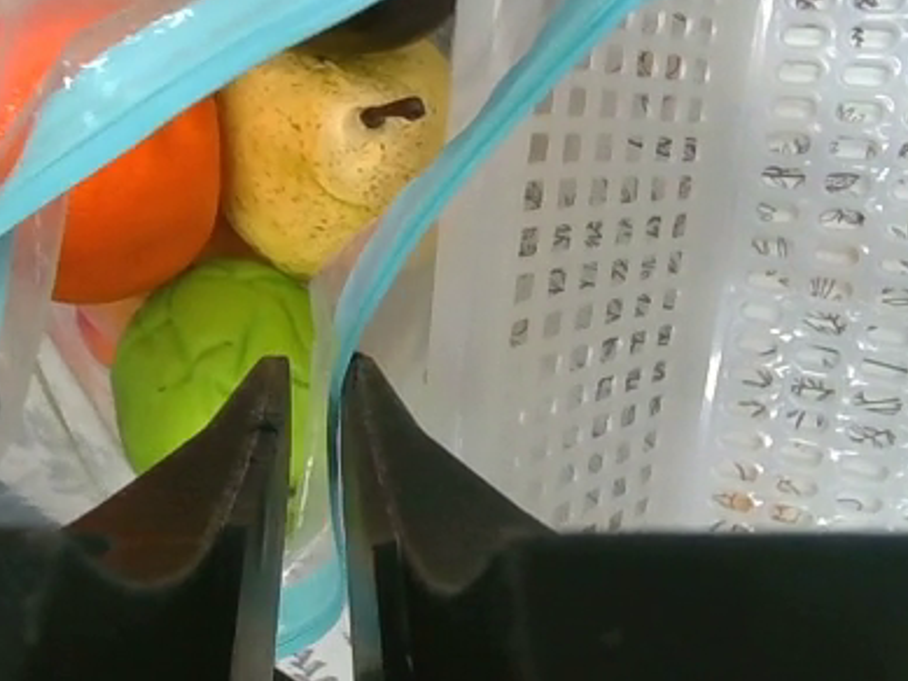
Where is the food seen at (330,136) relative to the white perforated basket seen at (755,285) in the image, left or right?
left

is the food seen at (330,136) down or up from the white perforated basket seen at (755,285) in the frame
up

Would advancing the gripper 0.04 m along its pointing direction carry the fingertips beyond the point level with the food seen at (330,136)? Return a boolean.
false

